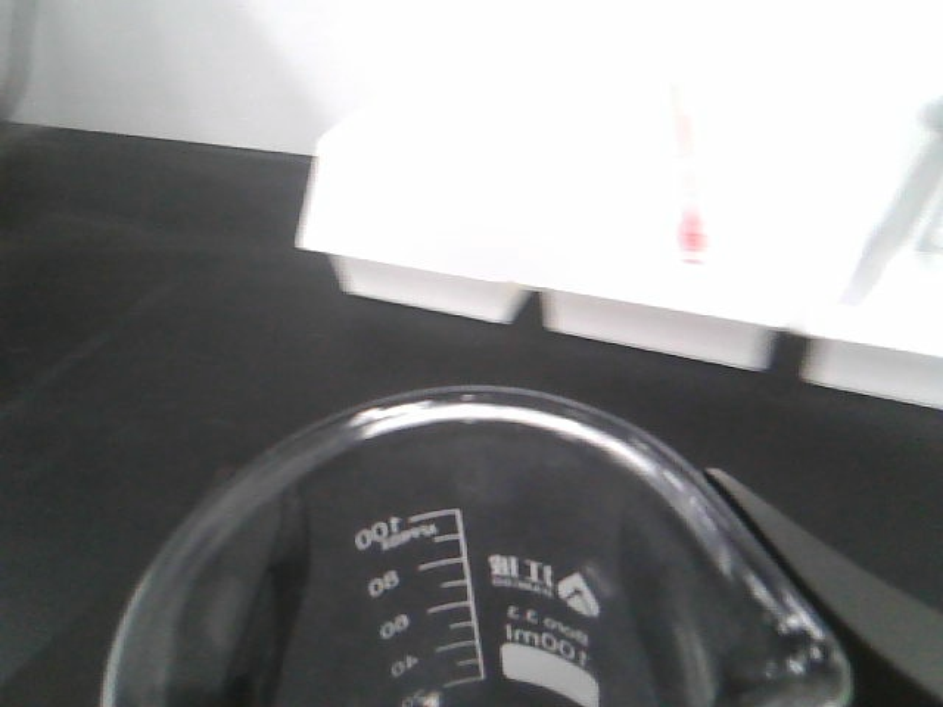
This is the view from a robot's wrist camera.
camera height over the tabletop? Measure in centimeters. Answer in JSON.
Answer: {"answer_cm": 30}
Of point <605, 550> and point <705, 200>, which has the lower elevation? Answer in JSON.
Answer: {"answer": "point <705, 200>"}
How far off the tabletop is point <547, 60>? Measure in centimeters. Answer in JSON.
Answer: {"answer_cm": 10}
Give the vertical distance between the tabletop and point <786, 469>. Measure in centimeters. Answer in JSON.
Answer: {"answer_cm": 0}
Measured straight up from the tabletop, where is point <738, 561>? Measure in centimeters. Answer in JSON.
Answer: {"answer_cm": 22}
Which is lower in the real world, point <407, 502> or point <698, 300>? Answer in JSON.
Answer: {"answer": "point <698, 300>"}
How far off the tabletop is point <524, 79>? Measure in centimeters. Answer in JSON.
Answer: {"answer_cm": 9}
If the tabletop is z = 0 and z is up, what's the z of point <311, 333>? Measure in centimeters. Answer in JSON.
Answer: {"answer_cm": 0}
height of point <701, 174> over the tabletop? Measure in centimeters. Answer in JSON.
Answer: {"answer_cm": 5}
